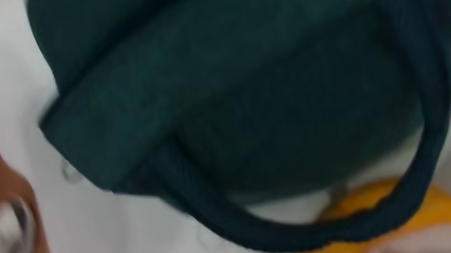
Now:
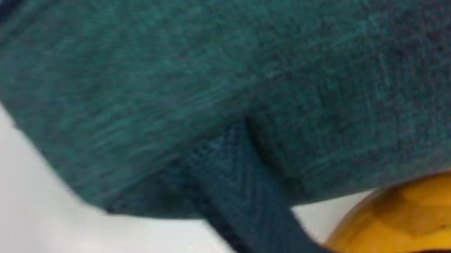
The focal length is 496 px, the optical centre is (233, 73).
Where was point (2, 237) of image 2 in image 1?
out of view
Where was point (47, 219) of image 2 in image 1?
out of view
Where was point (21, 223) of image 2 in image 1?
out of view
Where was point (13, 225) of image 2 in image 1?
out of view
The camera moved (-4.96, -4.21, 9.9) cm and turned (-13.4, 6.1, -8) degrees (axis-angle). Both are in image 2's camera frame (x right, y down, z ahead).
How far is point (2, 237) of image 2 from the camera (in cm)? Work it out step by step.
Match in image 1: out of view, so can't triangulate
Depth ≈ 29.0 cm
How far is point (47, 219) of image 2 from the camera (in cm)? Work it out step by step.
Match in image 1: out of view, so can't triangulate
Depth ≈ 28.7 cm
